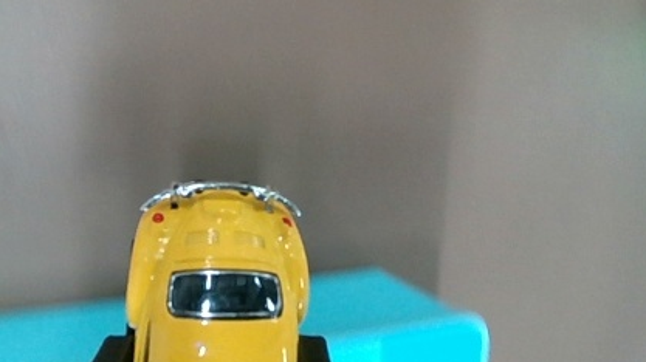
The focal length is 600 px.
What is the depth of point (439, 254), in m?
0.433
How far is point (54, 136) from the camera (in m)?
0.342
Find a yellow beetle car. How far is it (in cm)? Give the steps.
Location: (217, 291)
Edge pixels: (135, 343), (296, 349)
Apparent size = √((296 - 135)² + (349 - 343)²) = 161 px
Actual size ≈ 3.8 cm
Distance from the camera = focal length × actual size / apparent size = 600 × 3.8 / 161 = 14.2 cm
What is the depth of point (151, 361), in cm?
13.7
